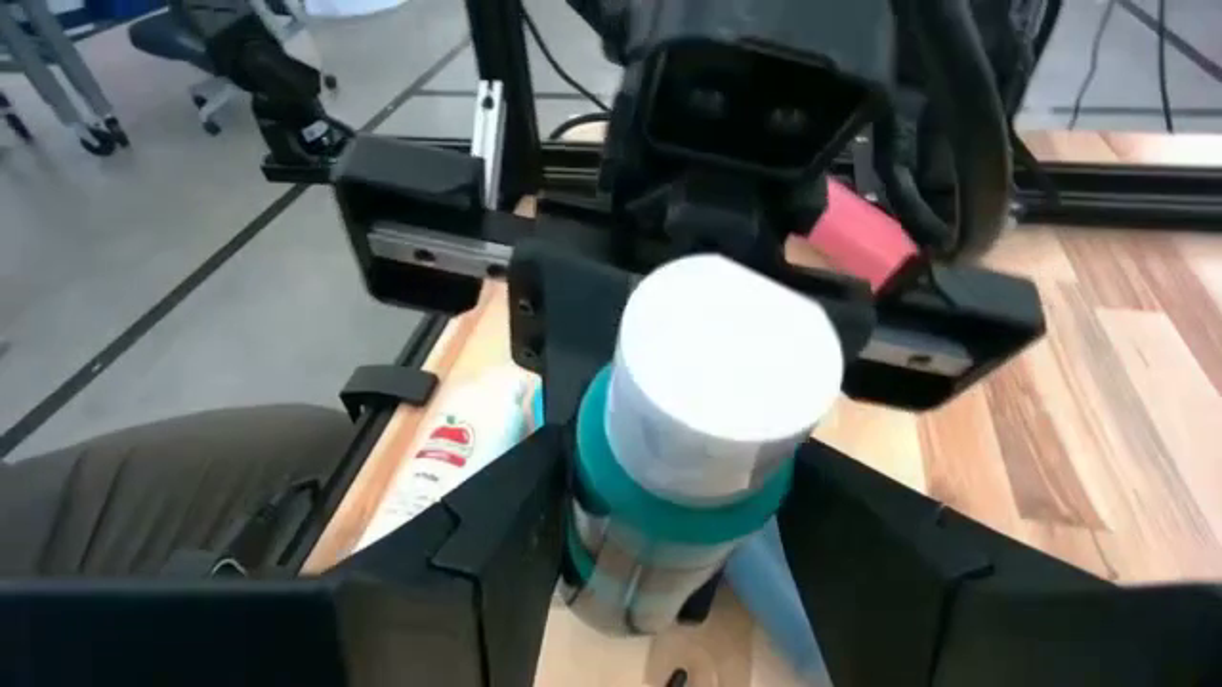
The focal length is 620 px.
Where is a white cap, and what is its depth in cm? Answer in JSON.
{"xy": [728, 373], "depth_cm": 7.1}
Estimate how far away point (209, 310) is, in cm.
190.8
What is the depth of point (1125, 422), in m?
0.357
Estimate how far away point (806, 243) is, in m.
0.498
